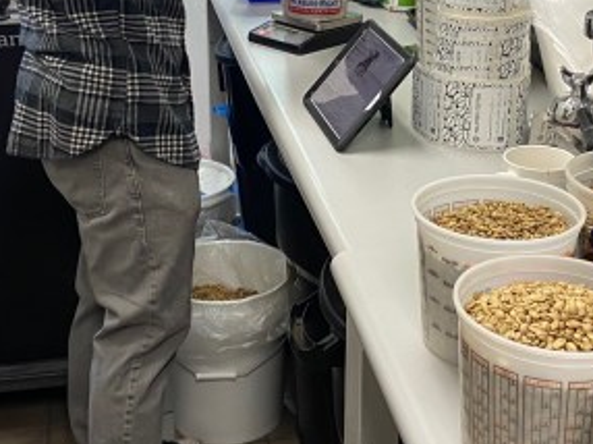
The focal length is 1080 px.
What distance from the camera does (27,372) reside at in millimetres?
2545

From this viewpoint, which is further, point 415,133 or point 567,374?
point 415,133

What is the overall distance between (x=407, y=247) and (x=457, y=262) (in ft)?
1.06

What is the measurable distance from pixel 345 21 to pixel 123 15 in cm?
59

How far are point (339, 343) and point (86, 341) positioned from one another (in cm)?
50

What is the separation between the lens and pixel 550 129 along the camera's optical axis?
4.77 feet

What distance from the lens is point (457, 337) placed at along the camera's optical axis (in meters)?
1.03

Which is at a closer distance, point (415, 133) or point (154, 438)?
point (415, 133)

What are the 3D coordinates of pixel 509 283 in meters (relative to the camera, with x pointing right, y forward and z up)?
(0.19, 0.94, -0.05)

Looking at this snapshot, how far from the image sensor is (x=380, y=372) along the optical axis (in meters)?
1.08

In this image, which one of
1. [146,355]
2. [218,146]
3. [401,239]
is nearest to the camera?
[401,239]

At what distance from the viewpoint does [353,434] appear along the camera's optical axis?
1364mm

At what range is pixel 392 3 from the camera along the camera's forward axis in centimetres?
229

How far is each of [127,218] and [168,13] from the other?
0.35m

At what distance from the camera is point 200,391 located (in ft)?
7.96

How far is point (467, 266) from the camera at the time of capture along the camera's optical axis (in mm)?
982

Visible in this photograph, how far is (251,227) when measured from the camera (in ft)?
9.92

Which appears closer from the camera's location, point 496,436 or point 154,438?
point 496,436

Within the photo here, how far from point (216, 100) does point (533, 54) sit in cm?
164

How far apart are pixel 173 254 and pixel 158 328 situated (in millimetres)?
144

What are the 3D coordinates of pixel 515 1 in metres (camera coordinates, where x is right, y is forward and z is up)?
(0.31, 1.48, 0.31)

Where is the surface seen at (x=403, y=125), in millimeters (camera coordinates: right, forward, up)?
(170, 1701, 153)

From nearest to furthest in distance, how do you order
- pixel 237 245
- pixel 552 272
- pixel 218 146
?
pixel 552 272
pixel 237 245
pixel 218 146
